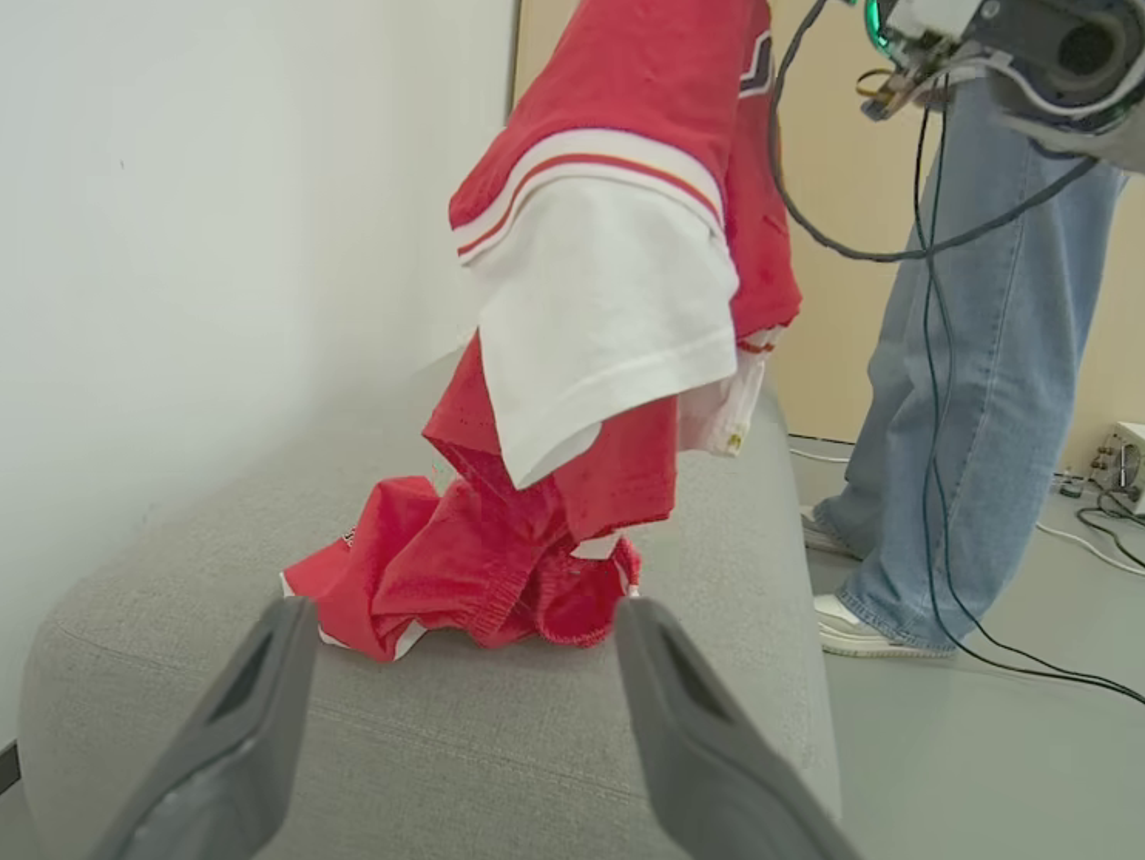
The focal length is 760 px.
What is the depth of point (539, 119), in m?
0.282
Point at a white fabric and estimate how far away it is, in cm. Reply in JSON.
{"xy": [608, 274], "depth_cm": 27.0}
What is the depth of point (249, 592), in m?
0.550
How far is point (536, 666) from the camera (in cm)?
48.0
